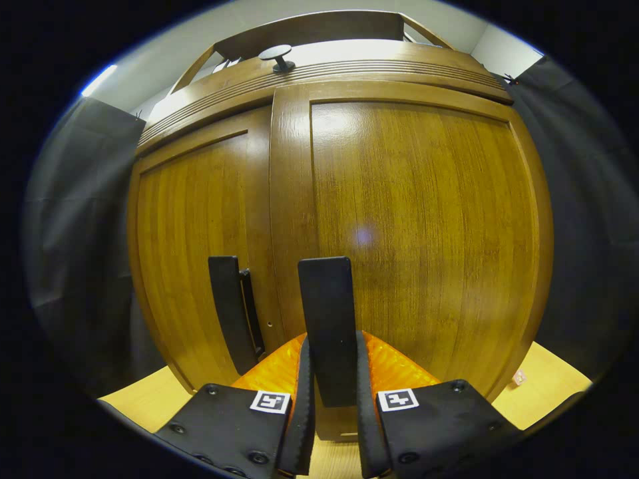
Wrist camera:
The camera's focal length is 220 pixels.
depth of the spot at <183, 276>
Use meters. 0.214
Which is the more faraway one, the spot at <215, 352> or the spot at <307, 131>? spot at <215, 352>
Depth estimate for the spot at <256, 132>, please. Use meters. 0.191
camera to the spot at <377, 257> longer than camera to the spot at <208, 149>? No
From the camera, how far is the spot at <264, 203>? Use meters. 0.190
